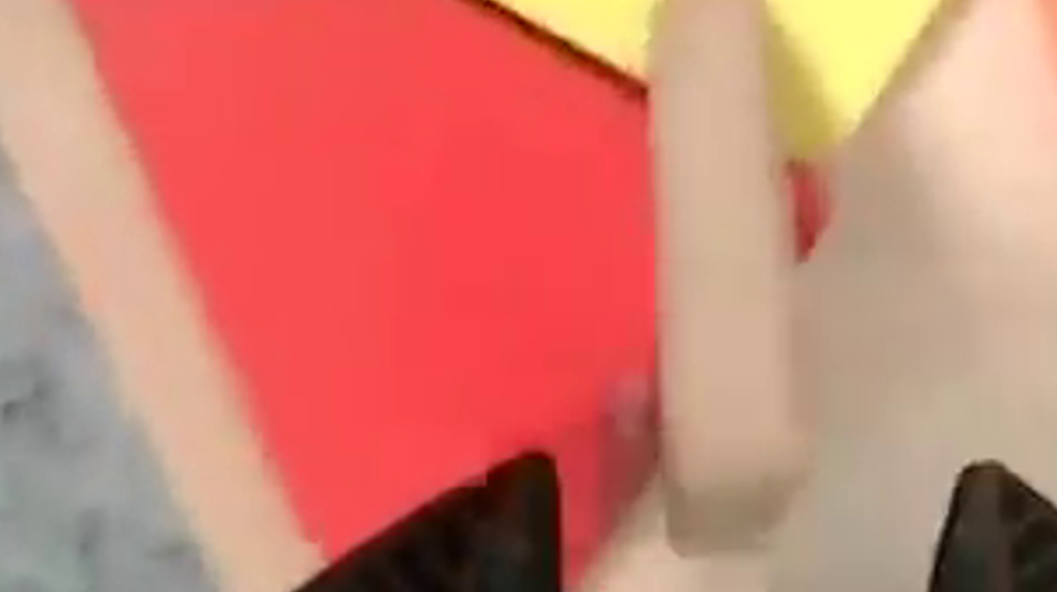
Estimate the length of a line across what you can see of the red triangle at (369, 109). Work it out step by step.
True size ≈ 3.3 cm
Edge pixels: (154, 202), (540, 36)
Size in the image = √((540 − 154)² + (202 − 36)²) = 420 px
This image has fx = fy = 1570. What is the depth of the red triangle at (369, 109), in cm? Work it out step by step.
Distance from the camera = focal length × true size ÷ size in the image = 1570 × 3.3 ÷ 420 = 12.3 cm
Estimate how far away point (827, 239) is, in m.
0.131
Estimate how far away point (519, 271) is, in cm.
12.4
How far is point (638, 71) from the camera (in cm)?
11.8
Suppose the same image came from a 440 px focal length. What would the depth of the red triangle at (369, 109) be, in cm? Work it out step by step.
Distance from the camera = focal length × true size ÷ size in the image = 440 × 3.3 ÷ 420 = 3.5 cm
